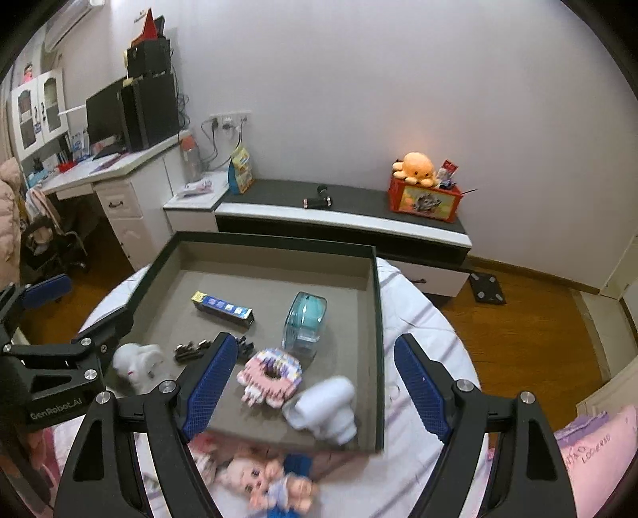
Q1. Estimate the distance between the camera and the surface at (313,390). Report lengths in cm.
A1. 18.2 cm

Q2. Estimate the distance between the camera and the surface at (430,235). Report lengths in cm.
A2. 94.9 cm

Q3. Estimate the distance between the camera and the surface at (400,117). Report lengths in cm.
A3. 92.7 cm

